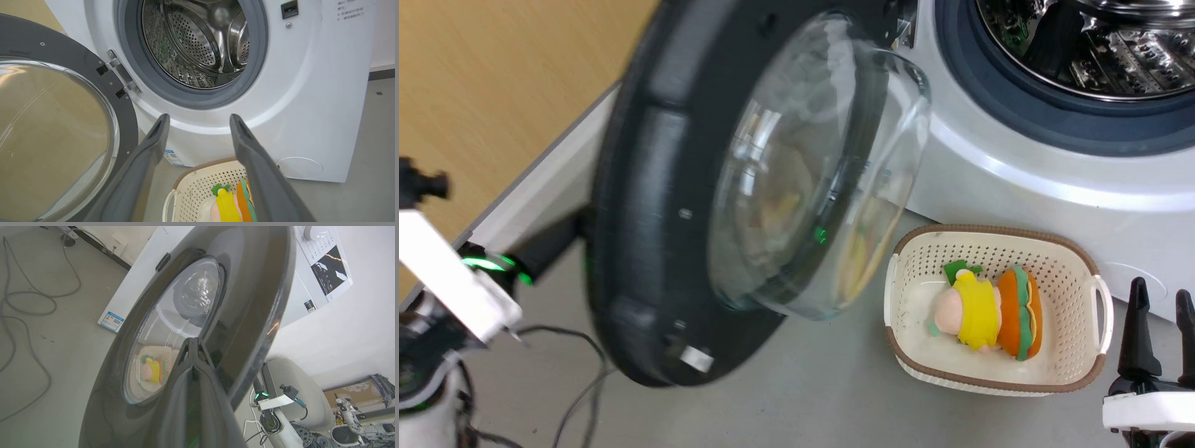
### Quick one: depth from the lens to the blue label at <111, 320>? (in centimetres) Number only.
66.8

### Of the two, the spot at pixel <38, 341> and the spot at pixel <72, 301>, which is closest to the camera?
spot at pixel <38, 341>

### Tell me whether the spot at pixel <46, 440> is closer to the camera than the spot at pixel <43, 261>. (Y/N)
Y

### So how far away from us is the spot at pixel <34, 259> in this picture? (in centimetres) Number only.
60.8

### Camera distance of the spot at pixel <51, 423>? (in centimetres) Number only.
44.5

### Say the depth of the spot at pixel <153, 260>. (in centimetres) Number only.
45.0

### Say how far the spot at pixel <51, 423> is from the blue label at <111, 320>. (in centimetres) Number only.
41.5

